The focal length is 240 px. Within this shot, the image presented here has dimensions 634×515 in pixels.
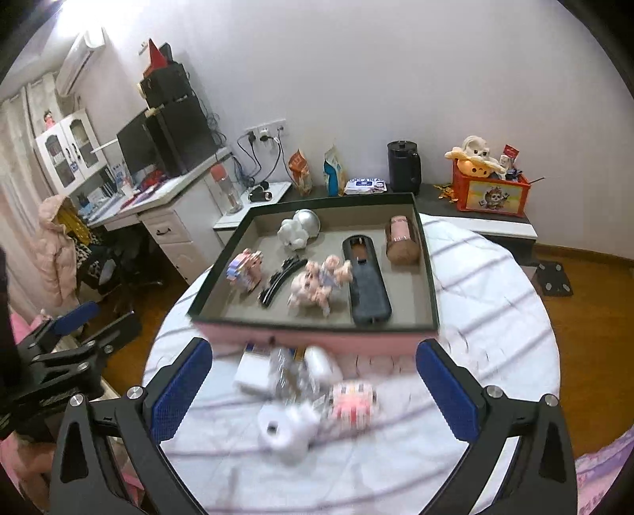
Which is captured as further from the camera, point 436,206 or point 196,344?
point 436,206

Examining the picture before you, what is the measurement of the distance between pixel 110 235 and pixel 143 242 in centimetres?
28.4

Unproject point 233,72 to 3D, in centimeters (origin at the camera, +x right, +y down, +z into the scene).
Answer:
(-39.1, -98.3, 86.2)

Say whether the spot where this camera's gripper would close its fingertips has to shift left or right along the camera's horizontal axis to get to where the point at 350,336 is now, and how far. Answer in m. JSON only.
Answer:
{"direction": "right", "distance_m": 0.034}

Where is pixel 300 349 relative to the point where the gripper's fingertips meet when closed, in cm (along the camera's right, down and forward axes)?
(-1.3, 4.7, 12.4)

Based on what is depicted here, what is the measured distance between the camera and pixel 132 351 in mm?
1281

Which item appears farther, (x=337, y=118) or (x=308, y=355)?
(x=337, y=118)

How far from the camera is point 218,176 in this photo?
1.015m

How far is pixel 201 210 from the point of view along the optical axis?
1062mm

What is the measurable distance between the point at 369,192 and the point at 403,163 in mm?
217

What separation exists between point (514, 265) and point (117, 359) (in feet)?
6.726

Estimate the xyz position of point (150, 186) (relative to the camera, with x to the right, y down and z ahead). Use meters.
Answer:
(-0.911, -0.477, 1.095)

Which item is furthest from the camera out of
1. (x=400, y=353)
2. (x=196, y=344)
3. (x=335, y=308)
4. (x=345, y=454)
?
(x=335, y=308)

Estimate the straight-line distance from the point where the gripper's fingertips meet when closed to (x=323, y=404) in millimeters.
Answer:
102

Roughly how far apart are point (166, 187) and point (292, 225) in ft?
3.041

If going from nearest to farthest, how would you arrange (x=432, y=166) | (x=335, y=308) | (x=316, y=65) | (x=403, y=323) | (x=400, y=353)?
(x=400, y=353) < (x=403, y=323) < (x=335, y=308) < (x=316, y=65) < (x=432, y=166)

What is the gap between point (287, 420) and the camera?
0.173m

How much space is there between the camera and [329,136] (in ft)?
3.386

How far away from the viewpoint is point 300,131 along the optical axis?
1047 mm

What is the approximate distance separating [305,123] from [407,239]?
3.259 ft

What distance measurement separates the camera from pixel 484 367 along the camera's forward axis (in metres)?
0.192

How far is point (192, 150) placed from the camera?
991mm

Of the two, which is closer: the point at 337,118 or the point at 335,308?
the point at 335,308

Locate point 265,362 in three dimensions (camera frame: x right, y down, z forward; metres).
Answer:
(-0.051, 0.098, 0.247)

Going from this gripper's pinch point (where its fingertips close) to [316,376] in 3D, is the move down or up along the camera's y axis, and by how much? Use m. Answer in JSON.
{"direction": "down", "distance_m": 0.061}

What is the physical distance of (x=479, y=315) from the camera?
235 millimetres

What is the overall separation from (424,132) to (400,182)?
0.272m
